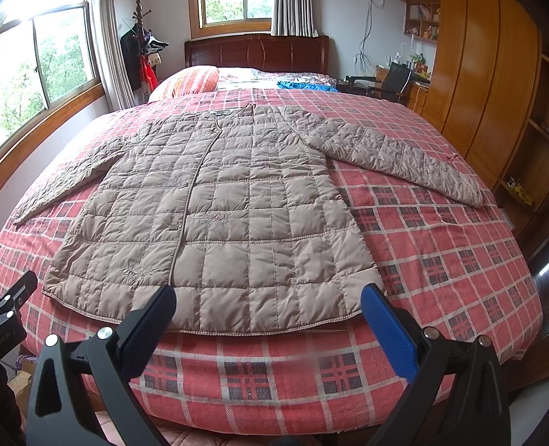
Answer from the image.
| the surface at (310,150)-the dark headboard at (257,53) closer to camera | surface at (310,150) |
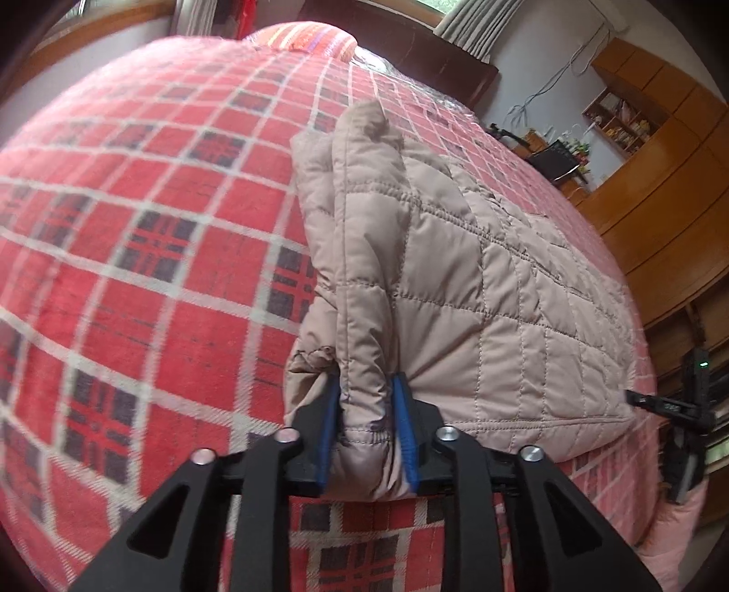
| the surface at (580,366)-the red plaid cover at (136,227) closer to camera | red plaid cover at (136,227) |
